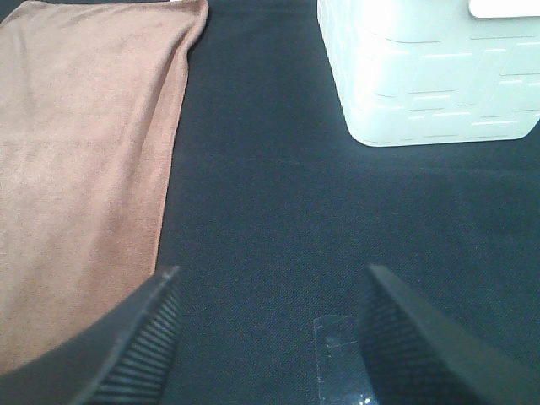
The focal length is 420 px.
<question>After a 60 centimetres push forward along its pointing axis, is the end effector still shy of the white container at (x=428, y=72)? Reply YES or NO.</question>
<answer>NO</answer>
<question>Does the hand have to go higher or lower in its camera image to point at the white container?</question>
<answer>Up</answer>
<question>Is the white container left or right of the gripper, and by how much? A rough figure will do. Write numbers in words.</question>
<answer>Fourteen centimetres to the right</answer>
